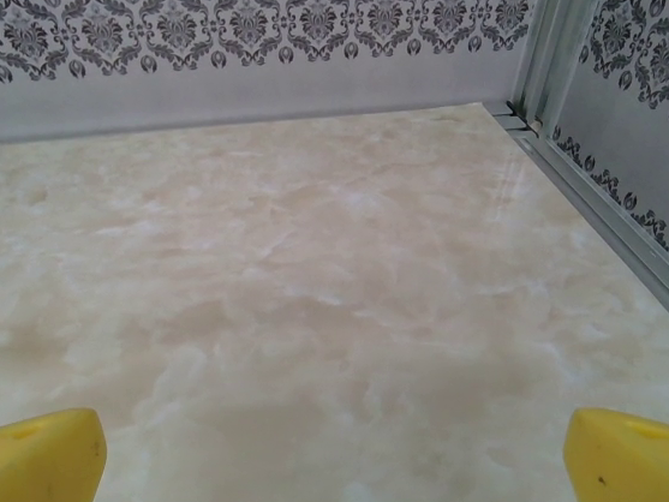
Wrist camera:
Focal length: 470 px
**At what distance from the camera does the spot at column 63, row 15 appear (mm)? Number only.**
353

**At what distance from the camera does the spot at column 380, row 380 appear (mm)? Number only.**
231

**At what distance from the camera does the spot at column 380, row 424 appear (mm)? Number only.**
214

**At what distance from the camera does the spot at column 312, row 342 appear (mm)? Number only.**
246

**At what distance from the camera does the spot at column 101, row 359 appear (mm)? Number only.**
234

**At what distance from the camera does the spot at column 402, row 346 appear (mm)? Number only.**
247

